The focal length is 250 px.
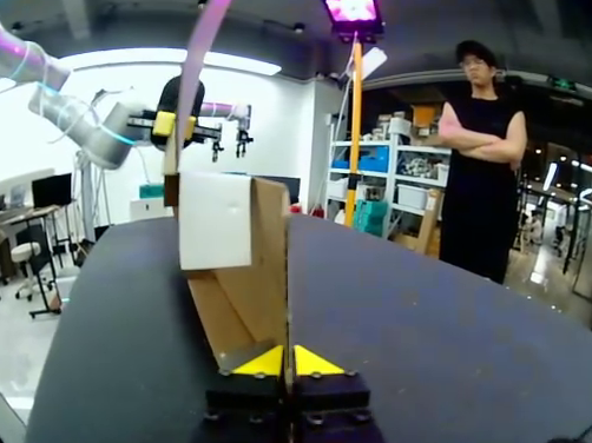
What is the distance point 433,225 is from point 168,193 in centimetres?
248.4

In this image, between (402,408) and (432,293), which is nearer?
(402,408)

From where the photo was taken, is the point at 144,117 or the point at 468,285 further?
the point at 468,285

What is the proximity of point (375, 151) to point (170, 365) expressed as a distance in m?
3.316

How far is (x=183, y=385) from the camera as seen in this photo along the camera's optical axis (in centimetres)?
13.4

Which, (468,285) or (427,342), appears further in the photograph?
(468,285)

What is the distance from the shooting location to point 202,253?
109mm

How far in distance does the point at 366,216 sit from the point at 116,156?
2626 mm

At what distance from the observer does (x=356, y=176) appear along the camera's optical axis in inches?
43.10

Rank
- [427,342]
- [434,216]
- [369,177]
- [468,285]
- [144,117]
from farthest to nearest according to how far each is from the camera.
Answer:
[369,177]
[434,216]
[468,285]
[144,117]
[427,342]

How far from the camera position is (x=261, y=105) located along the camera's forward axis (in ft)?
10.801

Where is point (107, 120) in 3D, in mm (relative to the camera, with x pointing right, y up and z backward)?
(-390, 231, -380)

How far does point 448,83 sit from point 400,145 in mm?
1243

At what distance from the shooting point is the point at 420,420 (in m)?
0.113

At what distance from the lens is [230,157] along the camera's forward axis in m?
3.177

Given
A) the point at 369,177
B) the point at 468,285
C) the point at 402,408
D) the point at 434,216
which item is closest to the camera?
the point at 402,408

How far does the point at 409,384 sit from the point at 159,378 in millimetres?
196

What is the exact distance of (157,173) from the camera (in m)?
2.623

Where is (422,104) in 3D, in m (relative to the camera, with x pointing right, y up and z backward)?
(1.758, 1.687, -2.850)

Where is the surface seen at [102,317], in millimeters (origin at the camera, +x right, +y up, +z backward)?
(-207, -95, -188)

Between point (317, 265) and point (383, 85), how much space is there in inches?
146.97

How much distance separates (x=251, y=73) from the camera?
3.116 meters

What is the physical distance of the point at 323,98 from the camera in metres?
3.607
